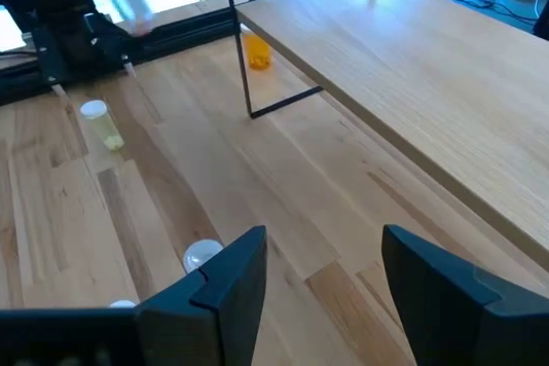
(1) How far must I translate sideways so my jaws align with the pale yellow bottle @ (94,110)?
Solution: 24.3 cm to the left.
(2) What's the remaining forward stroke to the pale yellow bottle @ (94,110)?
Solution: Around 28.3 cm.
